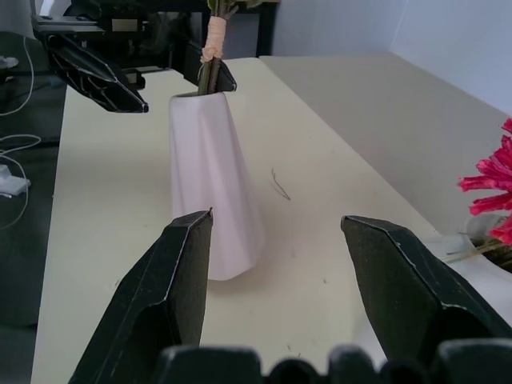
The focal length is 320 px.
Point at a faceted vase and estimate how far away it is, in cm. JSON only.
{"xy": [212, 193], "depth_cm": 21.8}
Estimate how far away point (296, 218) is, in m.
0.36
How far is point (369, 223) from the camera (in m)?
0.09
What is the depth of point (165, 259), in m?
0.07
